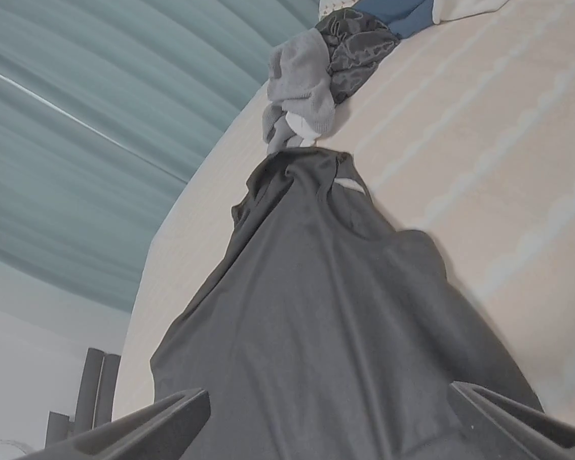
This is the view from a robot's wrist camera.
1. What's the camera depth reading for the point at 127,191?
1685 mm.
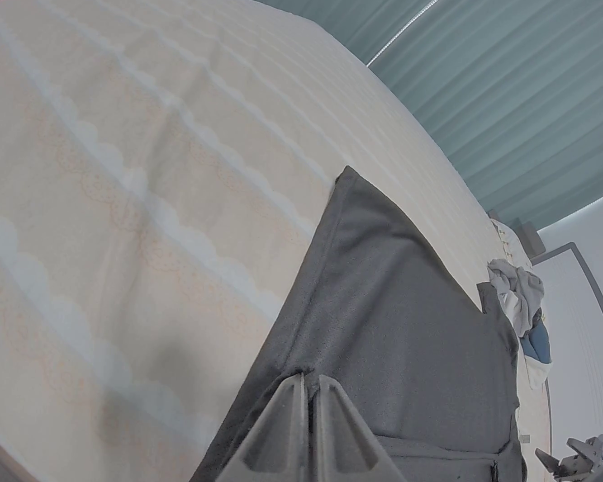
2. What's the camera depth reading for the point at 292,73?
336 mm.
